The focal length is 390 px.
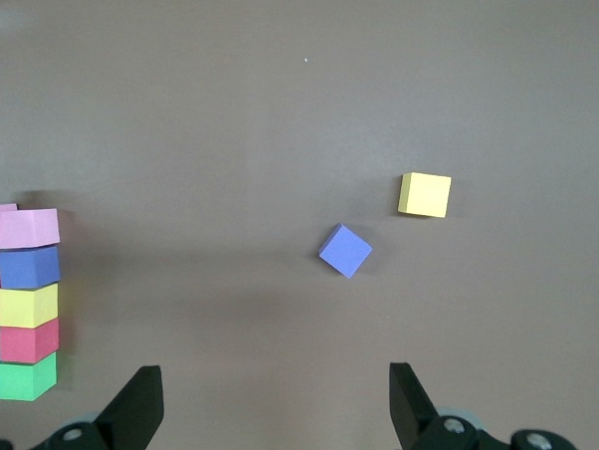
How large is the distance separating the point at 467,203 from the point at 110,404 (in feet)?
2.045

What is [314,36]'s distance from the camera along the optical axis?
625 millimetres

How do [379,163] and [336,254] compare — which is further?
[379,163]

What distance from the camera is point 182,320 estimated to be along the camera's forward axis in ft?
2.221

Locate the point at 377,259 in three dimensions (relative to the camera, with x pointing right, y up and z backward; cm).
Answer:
(13.3, -5.8, -65.3)

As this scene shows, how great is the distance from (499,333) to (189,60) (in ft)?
2.289

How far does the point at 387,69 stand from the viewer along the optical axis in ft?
2.052

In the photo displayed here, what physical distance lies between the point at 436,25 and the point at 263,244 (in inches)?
17.87

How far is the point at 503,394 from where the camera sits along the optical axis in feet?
2.180

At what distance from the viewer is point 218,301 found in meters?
0.671

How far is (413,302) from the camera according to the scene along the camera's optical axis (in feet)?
2.157

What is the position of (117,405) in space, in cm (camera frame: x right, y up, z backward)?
(-5.9, -5.9, -12.3)

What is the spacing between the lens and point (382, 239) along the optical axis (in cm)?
65.0

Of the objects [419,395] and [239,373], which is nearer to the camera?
[419,395]

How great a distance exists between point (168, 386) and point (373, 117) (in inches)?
23.29

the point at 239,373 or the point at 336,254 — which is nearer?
the point at 336,254

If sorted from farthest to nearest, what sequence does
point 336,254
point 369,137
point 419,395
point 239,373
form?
1. point 239,373
2. point 369,137
3. point 336,254
4. point 419,395

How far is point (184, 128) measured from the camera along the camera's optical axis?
0.647 meters

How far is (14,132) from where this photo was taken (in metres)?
0.660

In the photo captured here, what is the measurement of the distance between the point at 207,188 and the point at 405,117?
1.147 ft

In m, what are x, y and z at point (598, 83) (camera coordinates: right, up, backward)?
(0.480, 0.228, -0.613)

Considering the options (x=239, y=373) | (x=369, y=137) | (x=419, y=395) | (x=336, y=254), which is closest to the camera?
(x=419, y=395)

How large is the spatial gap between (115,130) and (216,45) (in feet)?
0.728
